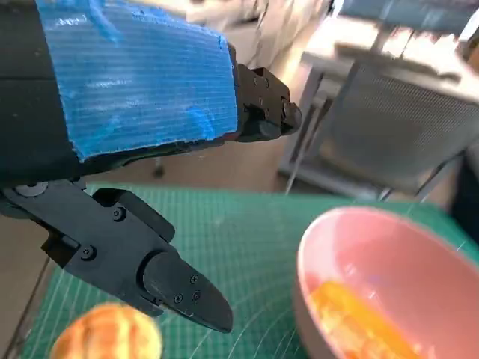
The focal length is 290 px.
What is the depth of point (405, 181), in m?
1.028
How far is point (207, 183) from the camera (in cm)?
151.4
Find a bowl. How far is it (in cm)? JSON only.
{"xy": [412, 277], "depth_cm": 32.4}
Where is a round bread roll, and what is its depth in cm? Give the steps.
Location: (114, 330)
Edges: (64, 331), (159, 331)
Apparent size = 159 - 64 = 95 px
Actual size: about 7.8 cm
Distance from the camera = focal length * actual size / apparent size = 290 * 7.8 / 95 = 23.8 cm
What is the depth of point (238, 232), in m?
0.398
